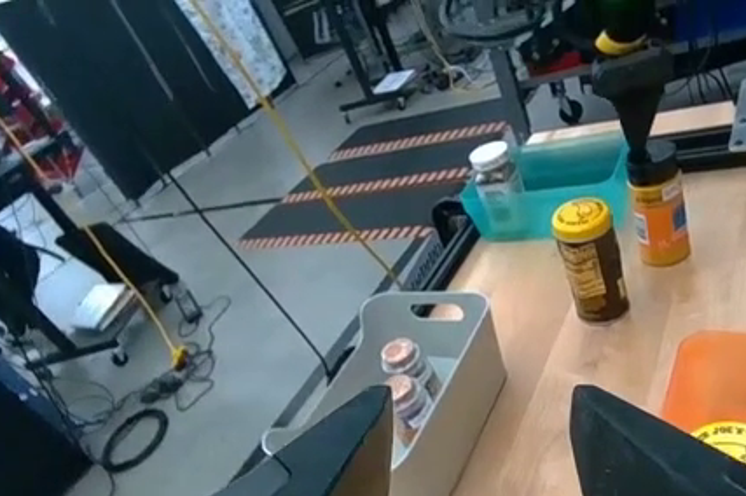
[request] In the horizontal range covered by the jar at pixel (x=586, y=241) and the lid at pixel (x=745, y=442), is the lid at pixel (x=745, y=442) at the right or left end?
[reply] right
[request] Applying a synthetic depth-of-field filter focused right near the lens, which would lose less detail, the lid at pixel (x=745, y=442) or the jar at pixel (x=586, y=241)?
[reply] the lid
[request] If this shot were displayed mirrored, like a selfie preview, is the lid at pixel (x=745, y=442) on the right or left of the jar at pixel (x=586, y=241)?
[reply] left
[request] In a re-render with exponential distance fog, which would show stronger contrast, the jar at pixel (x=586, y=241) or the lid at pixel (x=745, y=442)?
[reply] the lid
